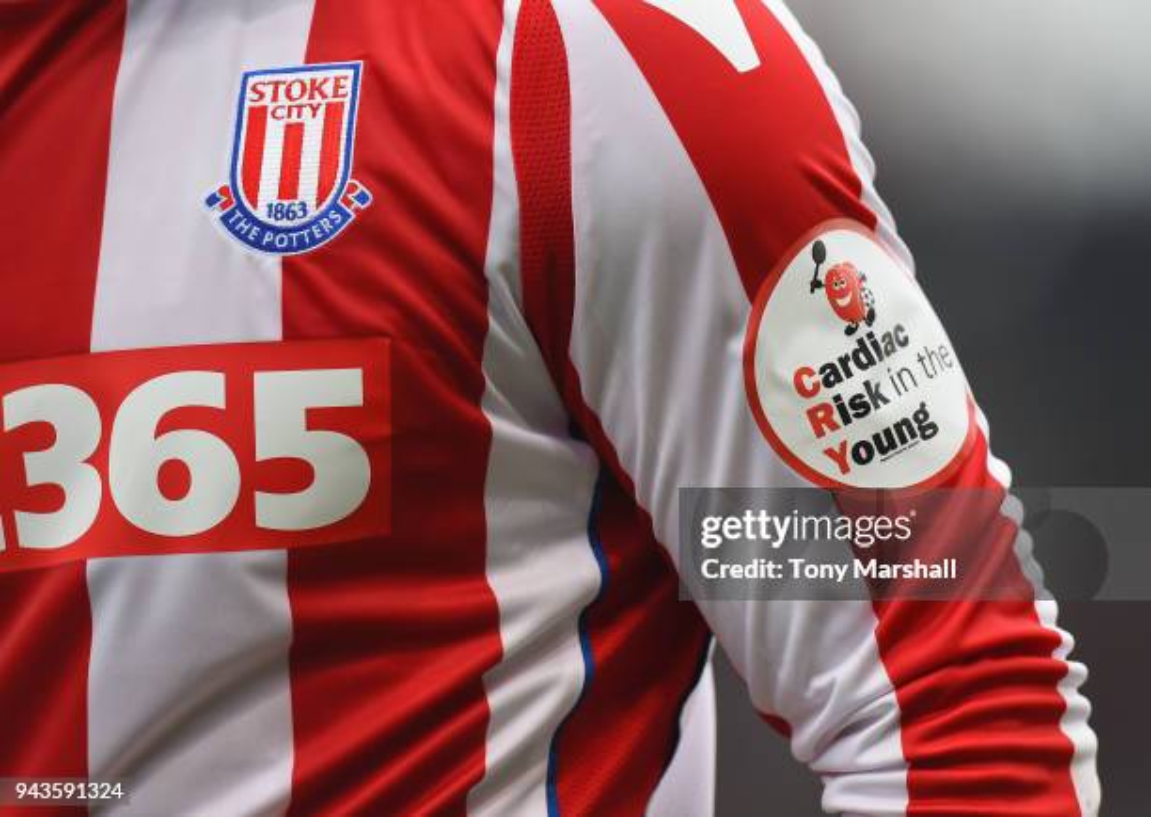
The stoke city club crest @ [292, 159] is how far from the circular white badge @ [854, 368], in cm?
23.4
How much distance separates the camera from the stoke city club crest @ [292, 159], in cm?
92.9
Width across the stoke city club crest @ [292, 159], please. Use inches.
3.0
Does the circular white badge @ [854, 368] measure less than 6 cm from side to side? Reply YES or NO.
NO
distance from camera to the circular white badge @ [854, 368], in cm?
91.9
